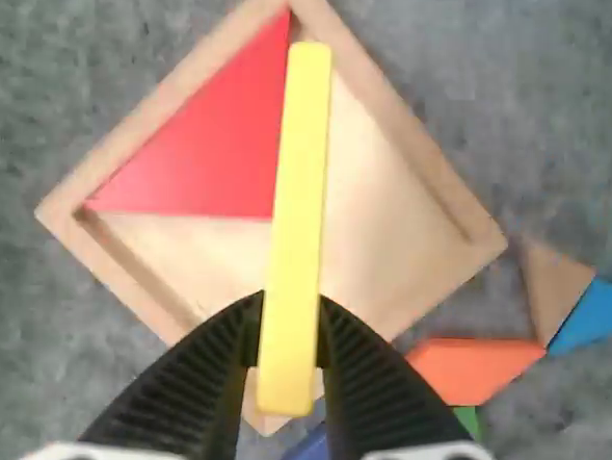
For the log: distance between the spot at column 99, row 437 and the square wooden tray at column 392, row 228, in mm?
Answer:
126 mm
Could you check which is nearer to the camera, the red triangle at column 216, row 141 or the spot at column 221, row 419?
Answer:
The spot at column 221, row 419
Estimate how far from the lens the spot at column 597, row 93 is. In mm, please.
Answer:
174 mm
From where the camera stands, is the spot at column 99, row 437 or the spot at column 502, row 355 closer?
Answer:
The spot at column 99, row 437
